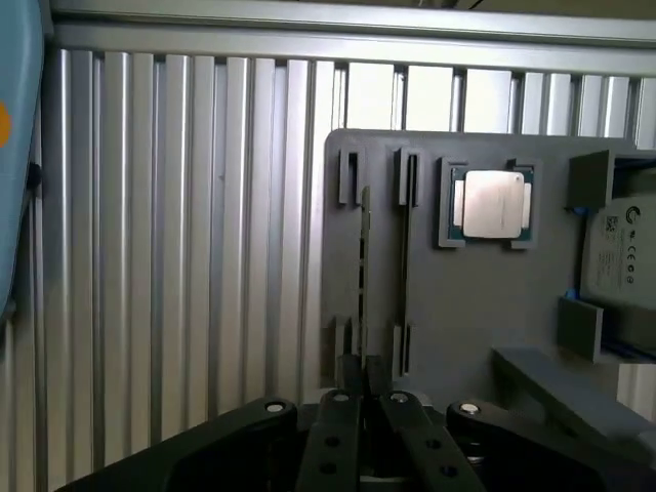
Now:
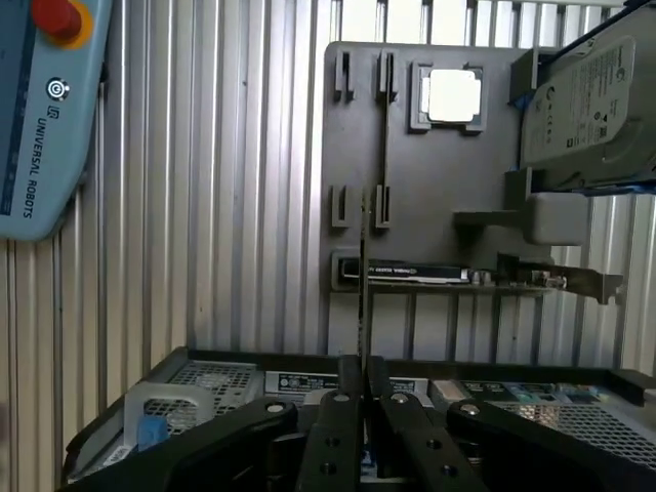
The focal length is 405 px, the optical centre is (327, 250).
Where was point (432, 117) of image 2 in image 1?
[466, 232]
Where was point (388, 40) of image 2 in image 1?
[409, 126]
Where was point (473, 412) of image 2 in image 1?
on the gripper
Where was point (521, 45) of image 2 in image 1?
[581, 131]
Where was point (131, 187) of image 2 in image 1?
[77, 313]
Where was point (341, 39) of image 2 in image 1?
[348, 124]
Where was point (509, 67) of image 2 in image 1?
[568, 162]
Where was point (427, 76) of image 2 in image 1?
[461, 178]
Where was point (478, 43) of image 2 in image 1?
[525, 128]
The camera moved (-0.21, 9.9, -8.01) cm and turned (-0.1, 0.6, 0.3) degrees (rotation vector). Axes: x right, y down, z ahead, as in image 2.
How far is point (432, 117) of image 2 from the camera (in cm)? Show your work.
Same point in image 1: (466, 232)
Lens distortion: small
With the camera's turn undone = (466, 232) rotated by (0.1, -0.6, -0.3) degrees = (461, 231)
Shift in y = 231 - 117 = 114 px
Pixels from centre = 231 - 250 = -19 px
Depth = (focal length * move down - pixels from centre * move ahead) / shift = (405 * 9.9 - (-19) * (-8.01)) / 114 = (4009.5 - 152.19) / 114 = 3857.31 / 114 = 33.8 cm
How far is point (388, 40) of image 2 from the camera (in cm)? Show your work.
Same point in image 1: (409, 126)
Lens distortion: small
With the camera's turn undone = (409, 126) rotated by (0.1, -0.6, -0.3) degrees = (404, 125)
Shift in y = 125 - 40 = 85 px
Pixels from centre = 125 - 250 = -125 px
Depth = (focal length * move down - pixels from centre * move ahead) / shift = (405 * 9.9 - (-125) * (-8.01)) / 85 = (4009.5 - 1001.25) / 85 = 3008.25 / 85 = 35.4 cm
